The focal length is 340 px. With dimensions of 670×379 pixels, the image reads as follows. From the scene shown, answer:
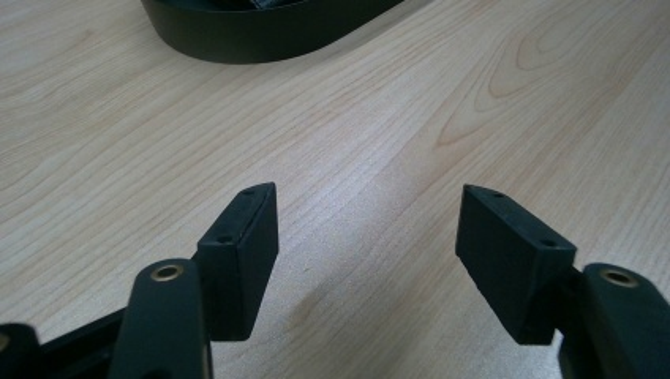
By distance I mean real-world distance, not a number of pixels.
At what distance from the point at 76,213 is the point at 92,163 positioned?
0.028 m

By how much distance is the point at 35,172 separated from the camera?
0.157m

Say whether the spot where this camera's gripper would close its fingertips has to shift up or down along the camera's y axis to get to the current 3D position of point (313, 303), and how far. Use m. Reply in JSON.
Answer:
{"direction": "down", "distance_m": 0.033}

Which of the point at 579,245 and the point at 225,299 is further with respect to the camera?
the point at 579,245

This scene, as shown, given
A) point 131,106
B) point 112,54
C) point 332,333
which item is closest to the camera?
point 332,333

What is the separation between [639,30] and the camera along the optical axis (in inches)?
8.05

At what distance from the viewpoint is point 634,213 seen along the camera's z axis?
0.446 feet

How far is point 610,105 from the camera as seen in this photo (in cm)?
17.1

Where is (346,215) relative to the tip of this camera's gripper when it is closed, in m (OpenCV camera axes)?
(-0.005, 0.003, 0.026)

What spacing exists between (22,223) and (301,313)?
0.407 feet

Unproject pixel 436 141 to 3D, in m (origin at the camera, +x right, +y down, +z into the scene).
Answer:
(0.048, -0.023, 0.161)

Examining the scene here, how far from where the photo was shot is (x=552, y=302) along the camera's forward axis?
0.069 meters

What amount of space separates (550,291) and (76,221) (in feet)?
0.552

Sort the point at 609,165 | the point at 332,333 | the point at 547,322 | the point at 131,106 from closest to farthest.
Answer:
the point at 547,322
the point at 332,333
the point at 609,165
the point at 131,106

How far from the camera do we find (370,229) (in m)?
0.136

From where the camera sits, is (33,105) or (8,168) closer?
(8,168)

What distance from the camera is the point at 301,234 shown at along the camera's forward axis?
0.136m

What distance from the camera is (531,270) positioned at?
6.8cm

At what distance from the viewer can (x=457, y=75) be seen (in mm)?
187

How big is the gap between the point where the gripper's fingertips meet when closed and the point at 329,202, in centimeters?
3.2

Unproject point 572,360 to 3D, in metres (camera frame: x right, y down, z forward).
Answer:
(0.043, 0.031, 0.062)

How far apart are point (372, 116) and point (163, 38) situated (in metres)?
0.142

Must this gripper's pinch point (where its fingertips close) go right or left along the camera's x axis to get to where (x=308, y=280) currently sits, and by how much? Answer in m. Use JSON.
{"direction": "left", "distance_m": 0.019}

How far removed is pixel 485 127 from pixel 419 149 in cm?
3.6

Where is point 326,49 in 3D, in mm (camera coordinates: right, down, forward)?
(-5, -83, 203)

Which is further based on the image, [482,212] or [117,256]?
[117,256]

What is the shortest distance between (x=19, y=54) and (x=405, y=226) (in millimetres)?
253
